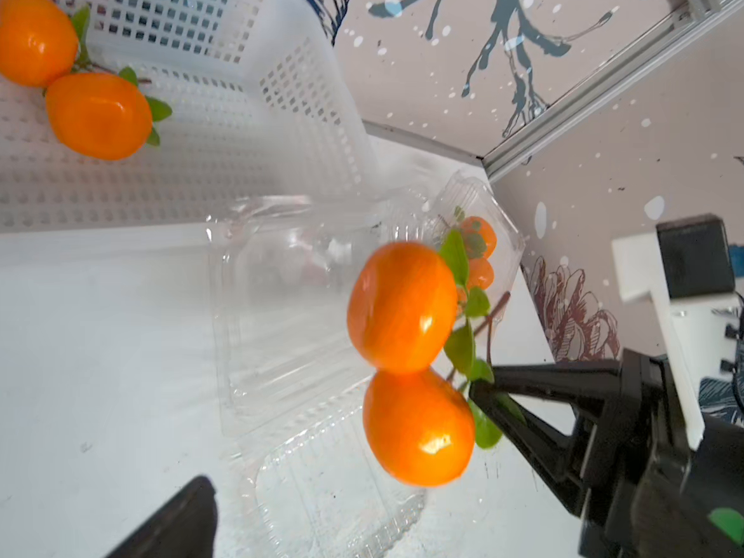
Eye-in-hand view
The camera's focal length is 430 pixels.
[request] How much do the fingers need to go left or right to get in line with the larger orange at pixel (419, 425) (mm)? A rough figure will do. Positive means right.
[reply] -2
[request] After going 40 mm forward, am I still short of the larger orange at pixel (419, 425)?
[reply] Yes
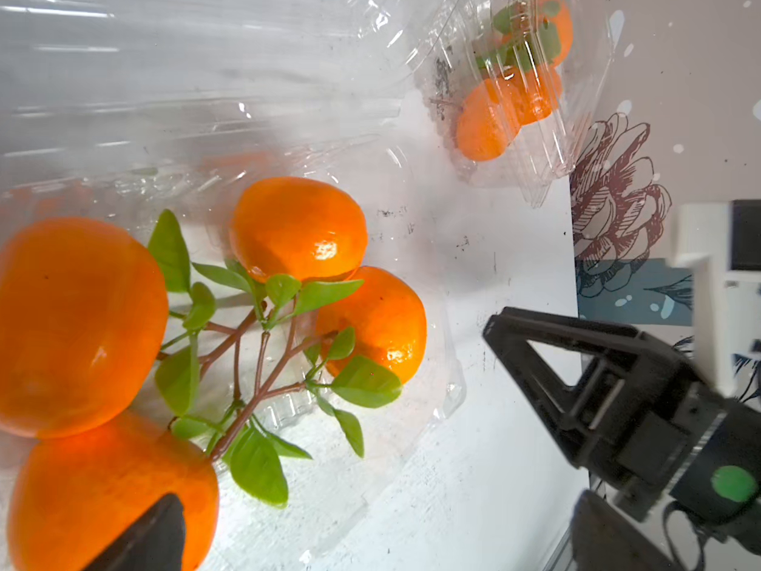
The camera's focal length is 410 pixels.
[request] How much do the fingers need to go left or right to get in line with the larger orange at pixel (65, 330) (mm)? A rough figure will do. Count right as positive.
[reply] -80
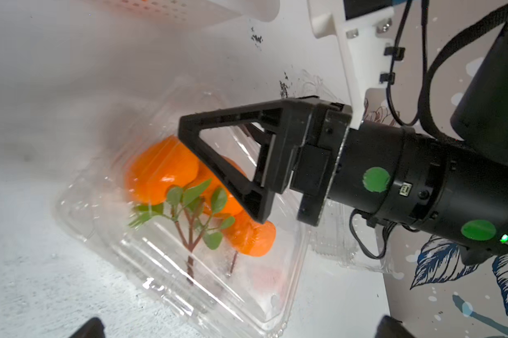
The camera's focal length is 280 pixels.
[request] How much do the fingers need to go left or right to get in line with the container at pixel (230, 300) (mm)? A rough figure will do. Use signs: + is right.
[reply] -9
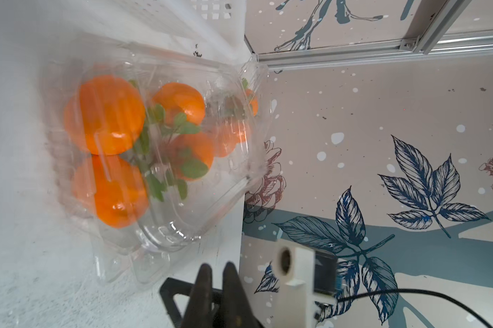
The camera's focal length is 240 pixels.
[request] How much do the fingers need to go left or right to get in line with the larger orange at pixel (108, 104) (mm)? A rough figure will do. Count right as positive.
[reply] -80
